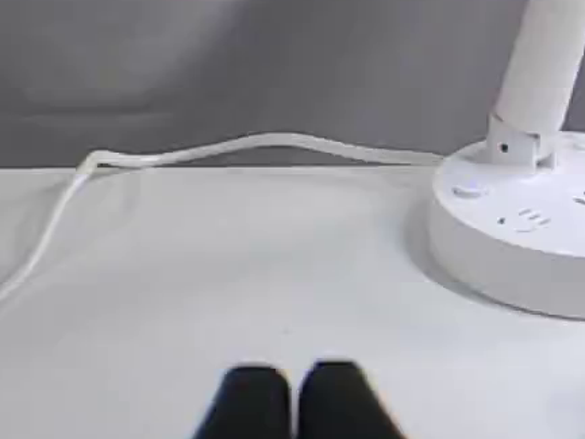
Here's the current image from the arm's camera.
viewer distance to pixel <447, 103>: 1.5 m
camera-to-pixel <3, 8> distance: 1.5 m
pixel <215, 72> depth value: 1.5 m
sensor-to-pixel <231, 37> distance: 1.5 m
